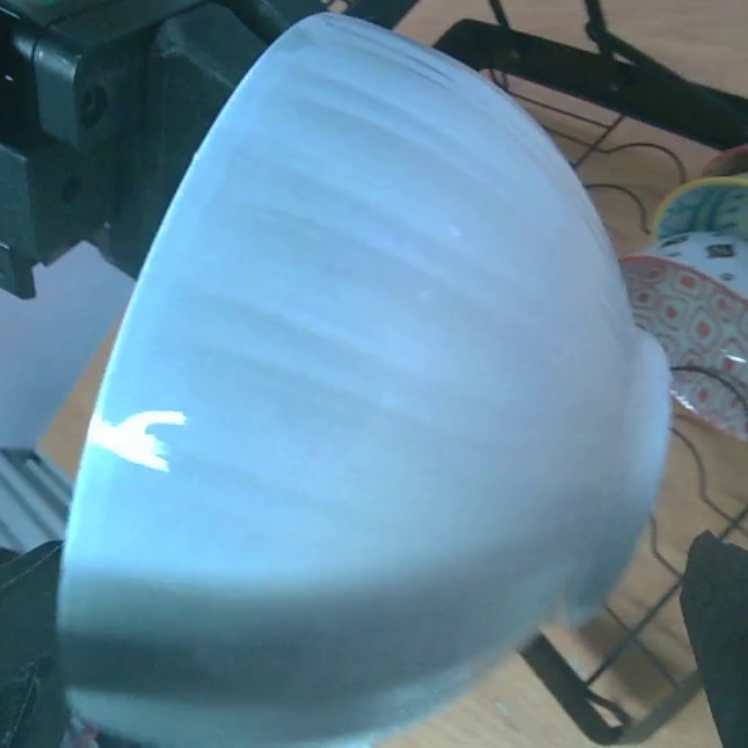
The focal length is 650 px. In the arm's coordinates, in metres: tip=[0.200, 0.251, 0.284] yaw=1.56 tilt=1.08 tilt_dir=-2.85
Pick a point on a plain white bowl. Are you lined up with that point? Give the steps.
Plain white bowl: pixel (379, 436)
Spot straight below the gripper: (391, 578)
Offset right in the picture ≈ 0.018 m
Offset up in the picture ≈ 0.006 m
Picture right, in the arm's axes = (cos(yaw), sin(yaw)) = (cos(1.56), sin(1.56)) = (0.011, 1.000)
Picture up, in the arm's axes = (-sin(yaw), cos(yaw)) = (-1.000, 0.011)
Move = offset right × picture right + offset up × picture up = 0.018 × (0.011, 1.000) + 0.006 × (-1.000, 0.011) = (-0.006, 0.018) m
New position = tip + move = (0.200, 0.251) + (-0.006, 0.018) = (0.194, 0.269) m
Length of the move = √((-0.006)² + 0.018²) = 0.019 m
Lined up (within 0.02 m)? 0.019 < 0.02, so yes
